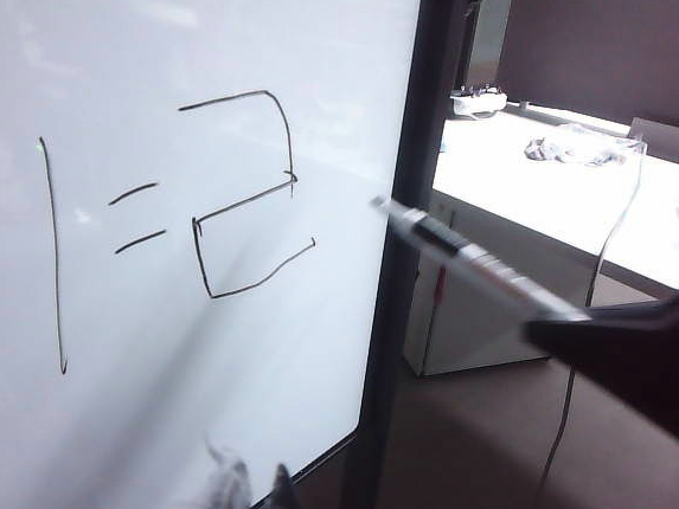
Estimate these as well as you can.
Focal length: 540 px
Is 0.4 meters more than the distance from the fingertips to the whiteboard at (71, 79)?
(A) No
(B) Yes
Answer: B
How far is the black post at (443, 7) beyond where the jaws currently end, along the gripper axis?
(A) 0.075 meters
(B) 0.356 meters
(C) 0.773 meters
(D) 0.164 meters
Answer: B
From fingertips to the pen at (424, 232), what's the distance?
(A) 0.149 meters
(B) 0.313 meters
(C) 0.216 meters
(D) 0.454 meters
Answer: C
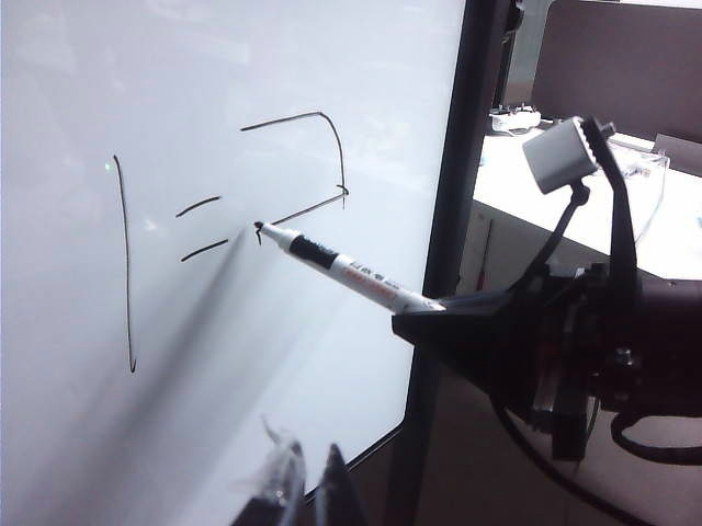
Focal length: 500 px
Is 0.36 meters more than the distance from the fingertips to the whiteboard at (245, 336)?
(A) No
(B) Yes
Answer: B
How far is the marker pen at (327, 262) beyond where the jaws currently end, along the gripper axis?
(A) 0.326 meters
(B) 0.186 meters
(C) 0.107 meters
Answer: B
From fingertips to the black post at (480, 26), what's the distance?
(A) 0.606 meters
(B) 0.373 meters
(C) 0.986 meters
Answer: B
